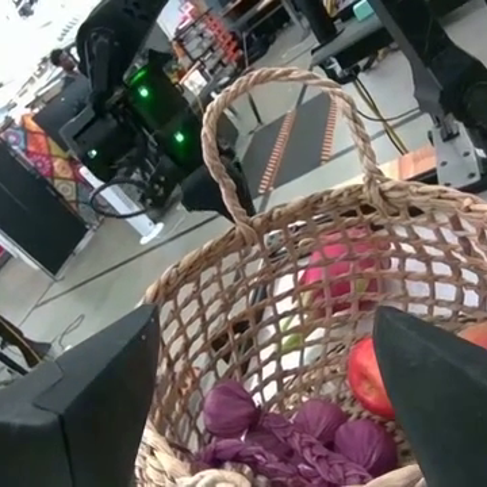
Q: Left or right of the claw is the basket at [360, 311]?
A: Confirmed: right.
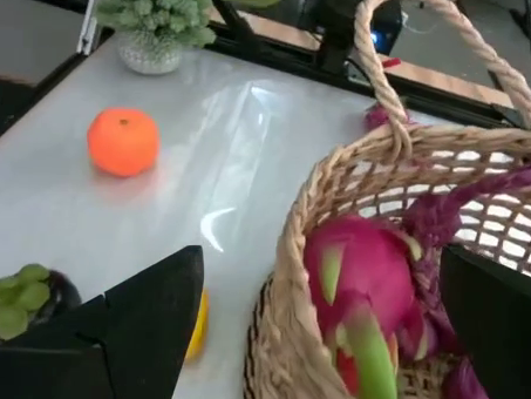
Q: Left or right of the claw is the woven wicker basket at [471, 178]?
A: Confirmed: right.
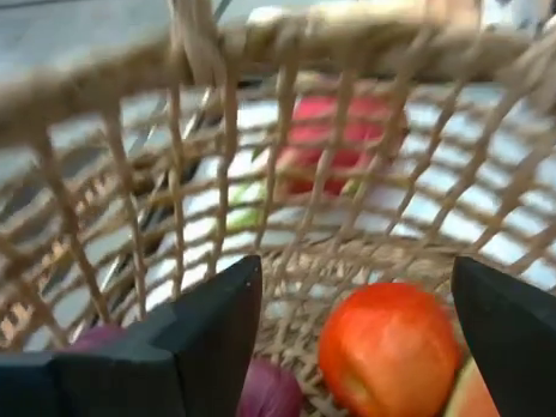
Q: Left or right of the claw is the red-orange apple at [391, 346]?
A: Confirmed: right.
